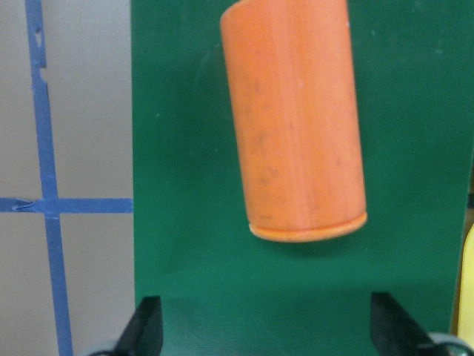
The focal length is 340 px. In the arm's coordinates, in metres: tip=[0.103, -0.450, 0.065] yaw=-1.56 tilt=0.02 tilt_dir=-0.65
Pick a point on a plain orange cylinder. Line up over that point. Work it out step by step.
Plain orange cylinder: pixel (289, 55)
Where the gripper would land: (263, 302)
Gap right in the picture ≈ 0.008 m
Gap up in the picture ≈ 0.103 m
Picture right, in the arm's axes = (cos(yaw), sin(yaw)) = (cos(-1.56), sin(-1.56)) = (0.011, -1.000)
Picture up, in the arm's axes = (-sin(yaw), cos(yaw)) = (1.000, 0.011)
Move = gap right × picture right + gap up × picture up = 0.008 × (0.011, -1.000) + 0.103 × (1.000, 0.011) = (0.103, -0.007) m
New position = tip + move = (0.103, -0.450) + (0.103, -0.007) = (0.206, -0.457) m
Distance to move = √(0.103² + (-0.007)²) = 0.103 m
Lined up before moving (within 0.02 m)? 0.103 ≥ 0.02, so no
